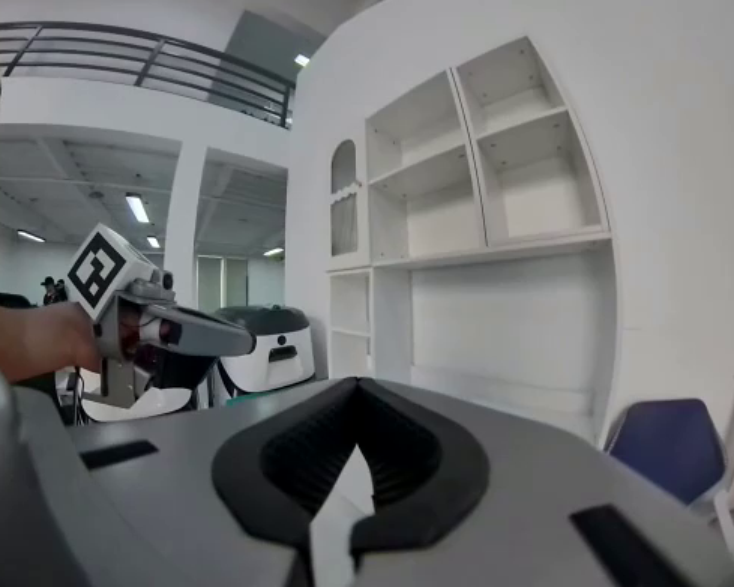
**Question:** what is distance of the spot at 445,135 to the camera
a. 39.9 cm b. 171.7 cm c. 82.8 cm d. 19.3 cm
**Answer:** c.

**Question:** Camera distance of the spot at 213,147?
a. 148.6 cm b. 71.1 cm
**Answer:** a.

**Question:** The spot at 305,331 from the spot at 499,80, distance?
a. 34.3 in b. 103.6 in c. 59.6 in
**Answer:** c.

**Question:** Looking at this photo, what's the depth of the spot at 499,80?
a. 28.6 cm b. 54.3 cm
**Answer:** b.

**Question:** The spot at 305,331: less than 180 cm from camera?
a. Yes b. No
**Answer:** a.

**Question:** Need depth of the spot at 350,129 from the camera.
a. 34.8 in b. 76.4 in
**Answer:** a.

